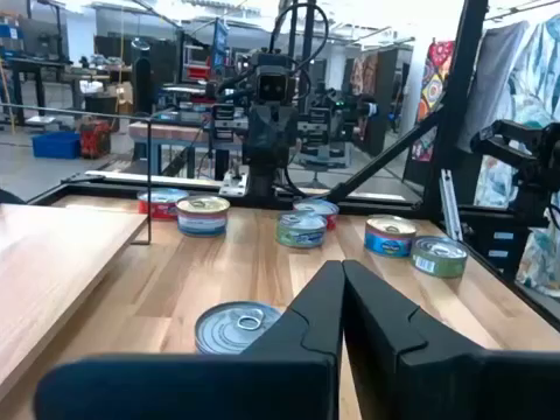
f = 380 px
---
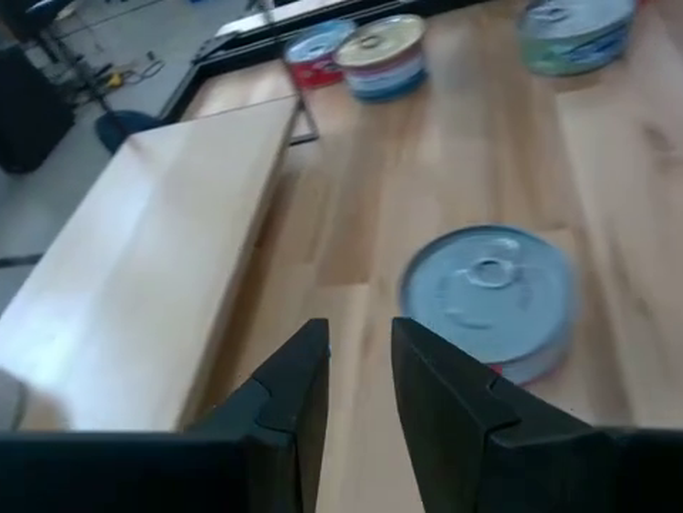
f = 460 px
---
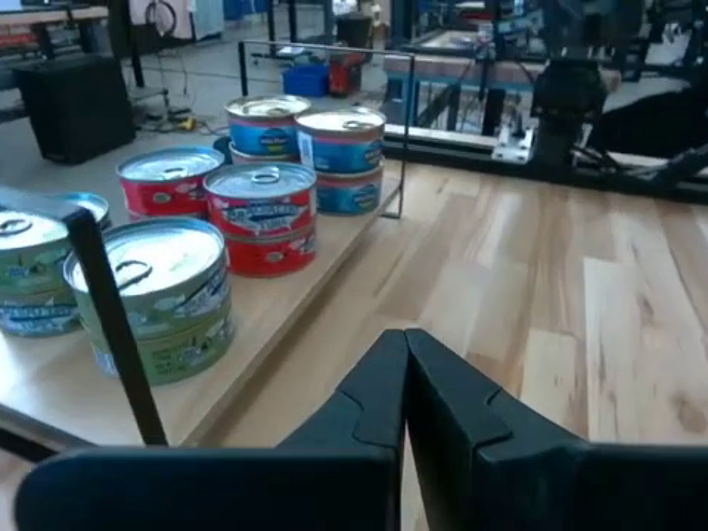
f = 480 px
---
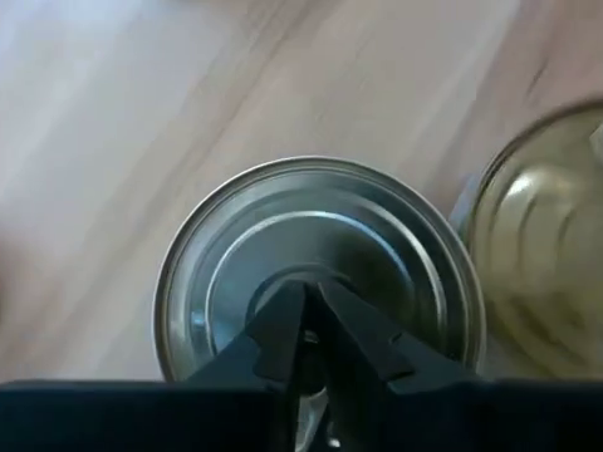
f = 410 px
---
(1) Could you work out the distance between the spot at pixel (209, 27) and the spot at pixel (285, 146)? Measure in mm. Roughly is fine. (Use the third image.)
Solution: 5726mm
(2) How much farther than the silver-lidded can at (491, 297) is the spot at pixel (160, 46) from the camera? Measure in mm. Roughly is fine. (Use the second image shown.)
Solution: 3414mm
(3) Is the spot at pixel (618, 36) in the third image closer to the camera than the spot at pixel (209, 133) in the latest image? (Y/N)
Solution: N
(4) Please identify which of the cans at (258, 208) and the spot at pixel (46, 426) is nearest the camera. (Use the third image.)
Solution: the spot at pixel (46, 426)
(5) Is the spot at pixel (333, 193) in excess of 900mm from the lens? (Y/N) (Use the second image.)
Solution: N
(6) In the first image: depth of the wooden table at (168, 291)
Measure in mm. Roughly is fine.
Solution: 453mm
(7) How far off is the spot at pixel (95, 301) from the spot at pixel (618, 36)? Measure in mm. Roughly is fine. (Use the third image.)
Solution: 463mm
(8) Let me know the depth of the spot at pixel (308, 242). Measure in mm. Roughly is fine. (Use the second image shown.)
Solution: 347mm
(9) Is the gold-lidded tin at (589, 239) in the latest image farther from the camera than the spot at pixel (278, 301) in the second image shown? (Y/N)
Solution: N
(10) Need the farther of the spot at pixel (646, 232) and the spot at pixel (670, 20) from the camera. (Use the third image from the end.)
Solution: the spot at pixel (670, 20)
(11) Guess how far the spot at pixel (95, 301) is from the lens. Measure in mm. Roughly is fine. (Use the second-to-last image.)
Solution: 168mm
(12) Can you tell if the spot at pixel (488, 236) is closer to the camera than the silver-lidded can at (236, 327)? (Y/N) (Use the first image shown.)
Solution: N
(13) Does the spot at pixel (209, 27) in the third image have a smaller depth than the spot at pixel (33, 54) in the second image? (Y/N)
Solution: N
